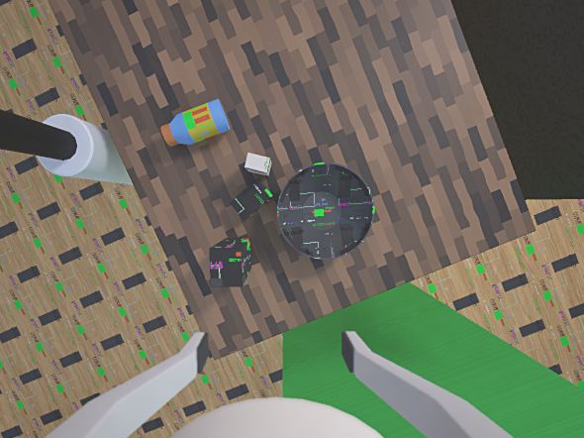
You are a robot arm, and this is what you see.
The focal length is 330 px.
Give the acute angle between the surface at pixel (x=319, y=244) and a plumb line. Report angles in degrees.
47

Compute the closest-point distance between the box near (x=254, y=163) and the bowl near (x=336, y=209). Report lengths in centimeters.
2.9

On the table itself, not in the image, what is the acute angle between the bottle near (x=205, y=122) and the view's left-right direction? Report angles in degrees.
19

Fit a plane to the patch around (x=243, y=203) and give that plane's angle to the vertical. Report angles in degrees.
90

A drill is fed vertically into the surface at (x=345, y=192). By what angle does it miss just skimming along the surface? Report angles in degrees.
49

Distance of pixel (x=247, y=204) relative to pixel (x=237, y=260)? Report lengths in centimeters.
11.3

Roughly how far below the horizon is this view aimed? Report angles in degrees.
87

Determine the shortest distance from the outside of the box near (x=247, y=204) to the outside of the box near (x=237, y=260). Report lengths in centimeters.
2.8

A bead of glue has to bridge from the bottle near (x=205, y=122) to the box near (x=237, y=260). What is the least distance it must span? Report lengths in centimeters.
14.5

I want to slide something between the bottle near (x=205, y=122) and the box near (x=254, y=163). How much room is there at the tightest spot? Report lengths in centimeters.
4.8

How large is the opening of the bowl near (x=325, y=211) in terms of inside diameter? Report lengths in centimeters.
13.0

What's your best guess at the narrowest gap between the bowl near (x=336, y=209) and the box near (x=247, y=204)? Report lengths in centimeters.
1.7

